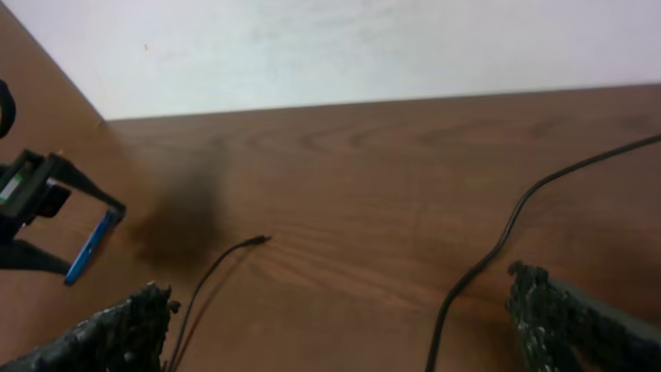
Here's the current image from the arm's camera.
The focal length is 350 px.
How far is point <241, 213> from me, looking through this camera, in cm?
48
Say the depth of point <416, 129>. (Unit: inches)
19
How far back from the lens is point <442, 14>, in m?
0.44
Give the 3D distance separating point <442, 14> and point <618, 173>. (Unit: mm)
270
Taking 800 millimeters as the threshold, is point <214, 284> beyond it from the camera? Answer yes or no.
no
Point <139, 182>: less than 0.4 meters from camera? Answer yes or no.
no
